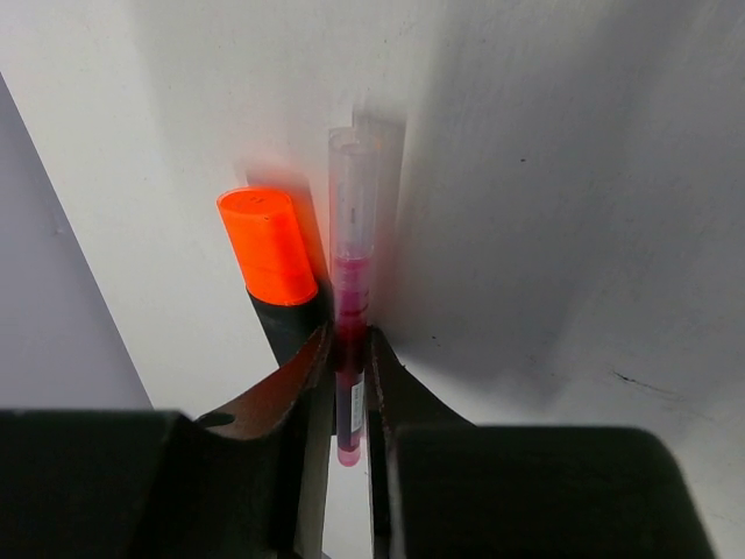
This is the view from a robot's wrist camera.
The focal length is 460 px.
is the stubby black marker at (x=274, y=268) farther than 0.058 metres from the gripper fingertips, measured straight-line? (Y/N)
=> N
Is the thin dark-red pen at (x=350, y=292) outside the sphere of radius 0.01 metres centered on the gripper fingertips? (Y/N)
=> Y
